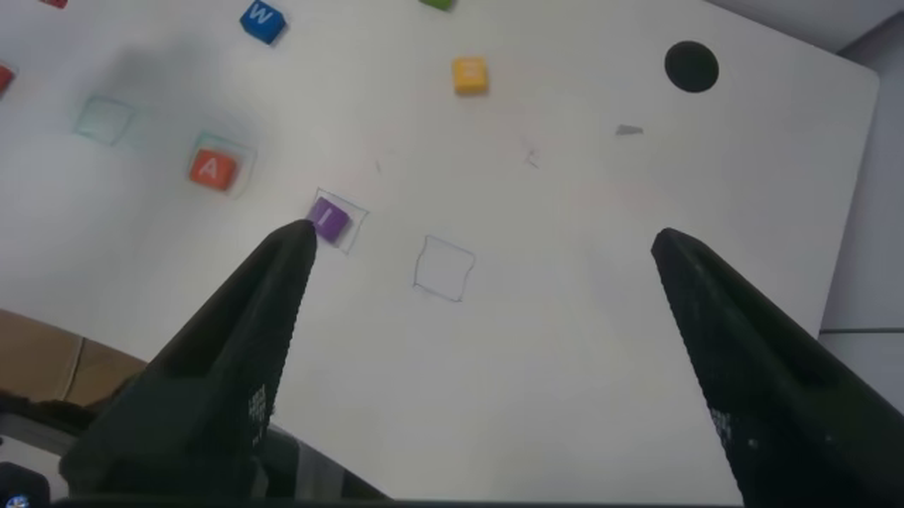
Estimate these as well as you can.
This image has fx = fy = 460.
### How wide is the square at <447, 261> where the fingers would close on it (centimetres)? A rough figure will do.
5 cm

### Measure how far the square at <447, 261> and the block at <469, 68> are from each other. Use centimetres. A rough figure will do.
19 cm

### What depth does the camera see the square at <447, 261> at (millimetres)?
427 mm

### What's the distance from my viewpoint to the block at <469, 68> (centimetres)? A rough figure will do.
44 cm

